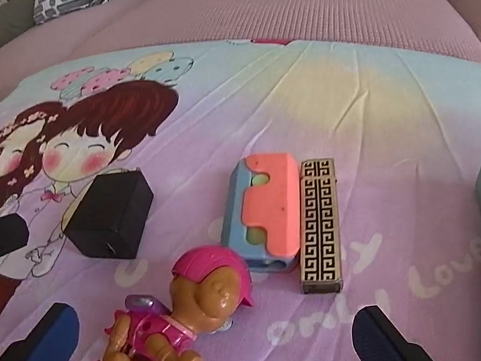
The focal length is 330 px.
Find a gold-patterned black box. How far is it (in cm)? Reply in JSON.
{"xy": [319, 225], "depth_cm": 16.3}
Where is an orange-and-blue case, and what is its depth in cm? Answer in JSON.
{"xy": [268, 212], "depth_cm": 17.1}
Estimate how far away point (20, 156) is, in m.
0.307
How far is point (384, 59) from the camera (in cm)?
26.5
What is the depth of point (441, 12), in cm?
35.6
